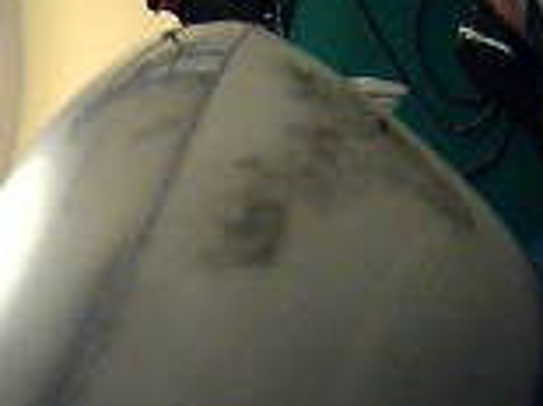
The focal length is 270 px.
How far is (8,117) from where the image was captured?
92.57 inches

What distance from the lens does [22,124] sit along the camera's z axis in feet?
8.598

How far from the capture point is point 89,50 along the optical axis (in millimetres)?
2668

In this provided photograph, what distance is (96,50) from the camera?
2.704 m

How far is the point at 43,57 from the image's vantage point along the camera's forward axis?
2.460m
